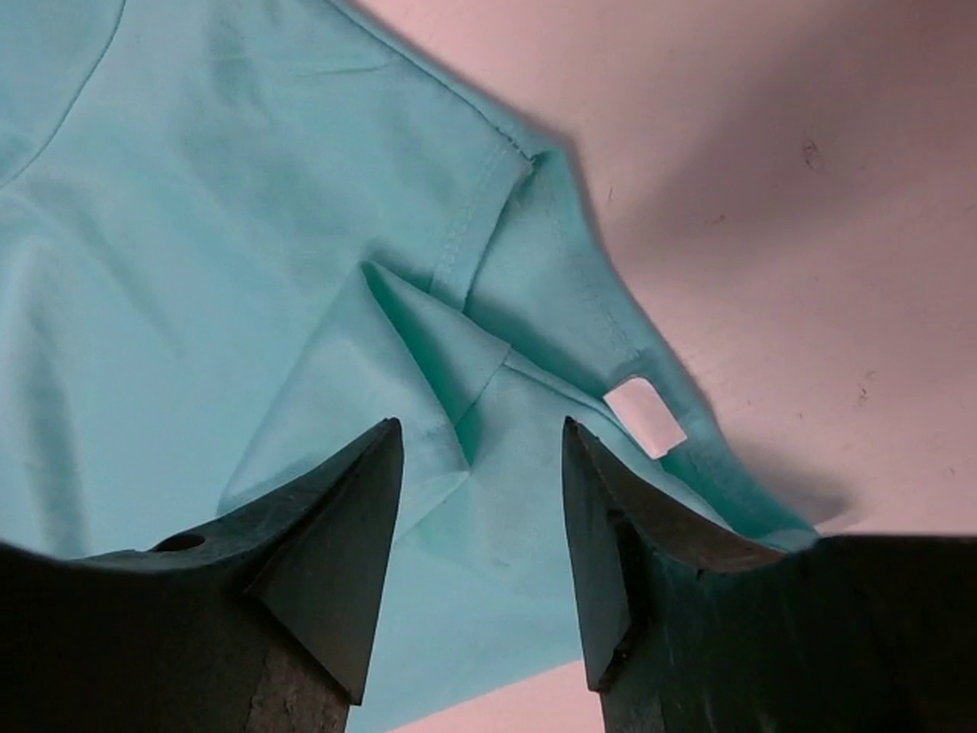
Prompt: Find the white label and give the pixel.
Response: <643, 417>

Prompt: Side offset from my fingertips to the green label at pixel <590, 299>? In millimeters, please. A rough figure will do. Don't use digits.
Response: not found

